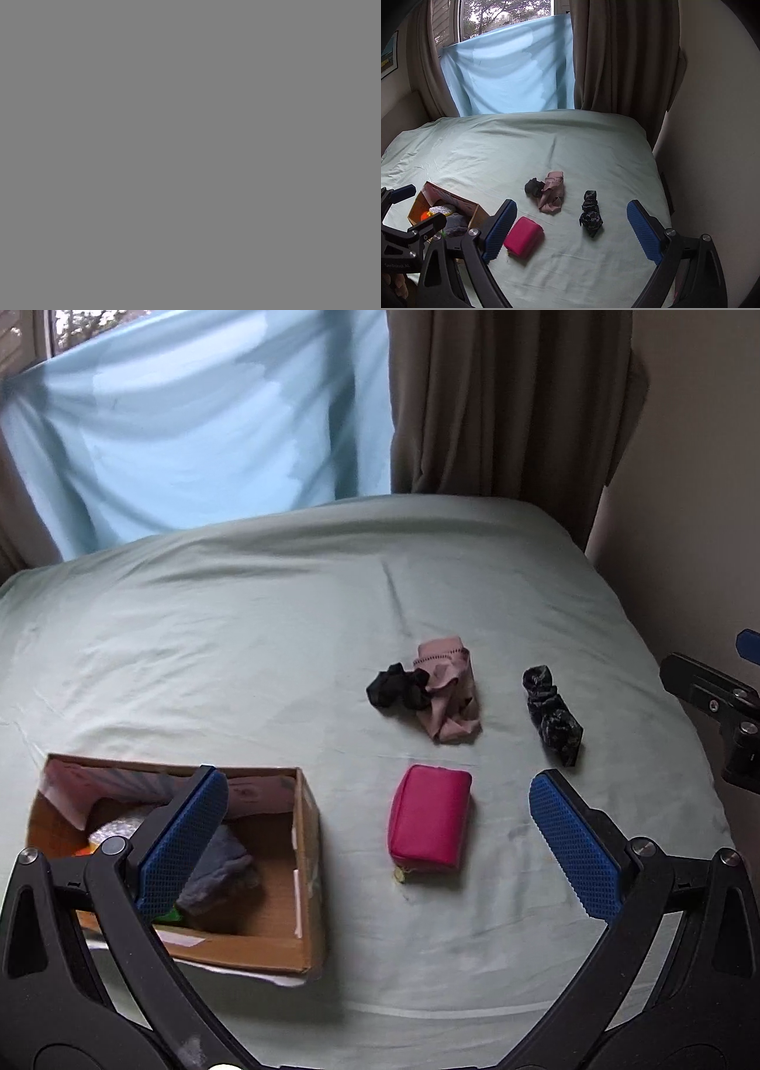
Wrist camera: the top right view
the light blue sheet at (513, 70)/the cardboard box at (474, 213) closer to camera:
the cardboard box
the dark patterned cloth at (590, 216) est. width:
0.05 m
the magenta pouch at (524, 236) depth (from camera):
0.28 m
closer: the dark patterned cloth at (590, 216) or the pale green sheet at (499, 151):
the dark patterned cloth
